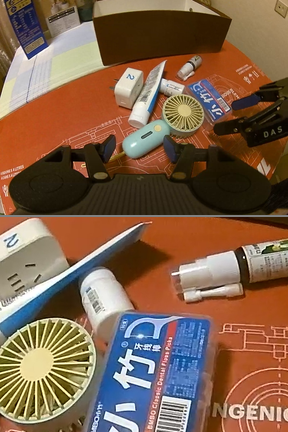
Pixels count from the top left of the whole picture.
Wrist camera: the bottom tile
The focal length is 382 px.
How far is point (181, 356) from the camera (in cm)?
18.1
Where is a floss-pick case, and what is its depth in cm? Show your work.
Pixel: (155, 390)
Edges: (100, 382), (209, 404)
Size in pixels = √((209 - 100)² + (404 - 382)²) = 111 px
Real size ≈ 5.3 cm
Distance from the camera = focal length × real size / size in pixels = 382 × 5.3 / 111 = 18.2 cm
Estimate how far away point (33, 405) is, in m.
0.18
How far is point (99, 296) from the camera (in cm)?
21.6
